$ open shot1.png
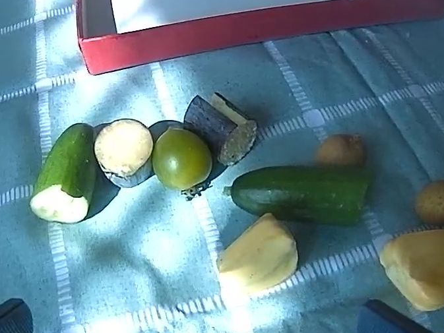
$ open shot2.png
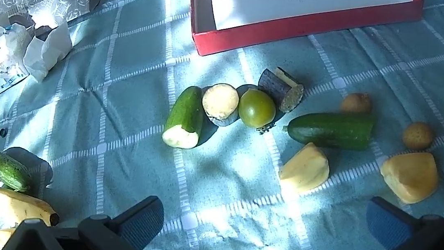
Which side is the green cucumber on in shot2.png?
right
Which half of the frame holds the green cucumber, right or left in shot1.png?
right
